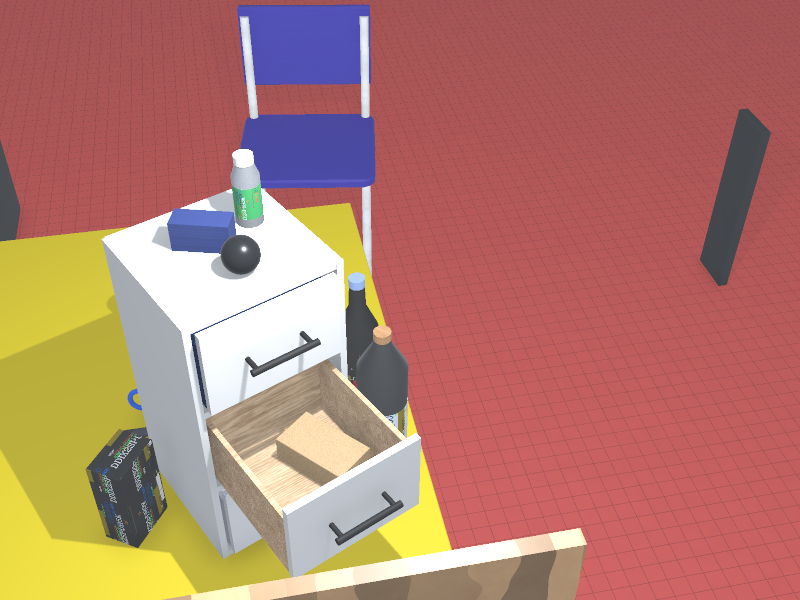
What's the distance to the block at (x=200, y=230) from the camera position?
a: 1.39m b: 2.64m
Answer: a
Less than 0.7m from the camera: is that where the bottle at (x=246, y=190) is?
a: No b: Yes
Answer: a
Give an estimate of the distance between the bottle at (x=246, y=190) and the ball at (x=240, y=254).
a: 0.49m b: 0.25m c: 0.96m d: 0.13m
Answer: d
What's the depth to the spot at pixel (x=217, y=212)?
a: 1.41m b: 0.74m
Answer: a
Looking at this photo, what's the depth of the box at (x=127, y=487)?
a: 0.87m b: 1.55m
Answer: b
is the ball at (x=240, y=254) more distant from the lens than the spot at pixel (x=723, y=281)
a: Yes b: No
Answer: b
